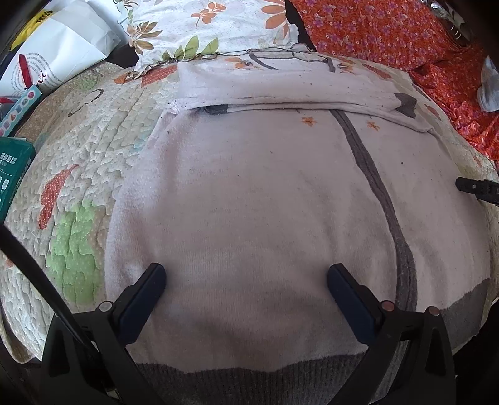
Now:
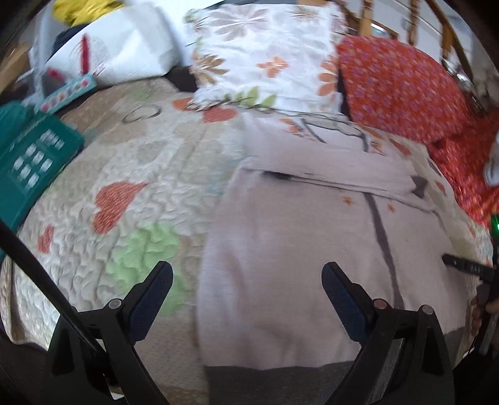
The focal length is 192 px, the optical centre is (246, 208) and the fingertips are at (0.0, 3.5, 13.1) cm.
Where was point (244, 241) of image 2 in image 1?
[154, 195]
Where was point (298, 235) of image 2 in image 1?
[237, 174]
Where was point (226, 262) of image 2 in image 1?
[131, 227]
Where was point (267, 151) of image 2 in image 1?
[197, 88]
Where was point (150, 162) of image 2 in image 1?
[84, 143]
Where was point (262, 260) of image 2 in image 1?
[180, 216]
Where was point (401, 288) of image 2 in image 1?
[405, 231]
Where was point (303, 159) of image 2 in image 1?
[243, 85]
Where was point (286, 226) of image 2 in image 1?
[218, 166]
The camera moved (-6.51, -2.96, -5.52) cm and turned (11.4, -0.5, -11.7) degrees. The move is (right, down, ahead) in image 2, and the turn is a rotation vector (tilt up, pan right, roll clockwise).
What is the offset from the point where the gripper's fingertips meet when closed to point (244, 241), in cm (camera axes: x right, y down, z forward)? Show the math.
In image 1: (154, 195)
Lens distortion: small
Without the rotation = (154, 195) rotated by (-11.4, 0.5, 11.7) degrees = (157, 215)
Disparity in x = 157 - 244 = -87 px
Pixels from centre = 157 - 246 = -89 px
Depth = (focal length · move right - pixels from centre · move ahead) / disparity = (192 · (-6.51) - (-89) · (-5.52)) / (-87) = (-1249.92 - 491.28) / (-87) = -1741.2 / (-87) = 20.0 cm
Right of the camera = (x - centre x) · depth / focal length = (244 - 246) · 20.0 / 192 = -0.2 cm
Down from the camera = (y - centre y) · depth / focal length = (241 - 208) · 20.0 / 192 = 3.4 cm
From the fingertips = (right, down, depth) - fingertips = (-0.2, 3.4, 20.0) - (0.0, 3.5, 13.1) = (-0.2, -0.1, 6.9) cm
If I closed now, would that point be between the fingertips? no
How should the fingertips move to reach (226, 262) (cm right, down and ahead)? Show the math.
In image 1: (131, 227)
Lens distortion: too large to triangulate
Estimated depth ≈ 17.9 cm
Right of the camera ≈ -2.0 cm
Down from the camera ≈ 5.1 cm
From the fingertips = (right, down, depth) - fingertips = (-2.0, 5.1, 17.9) - (0.0, 3.5, 13.1) = (-2.0, 1.6, 4.8) cm
If I closed now, would that point be between the fingertips? no
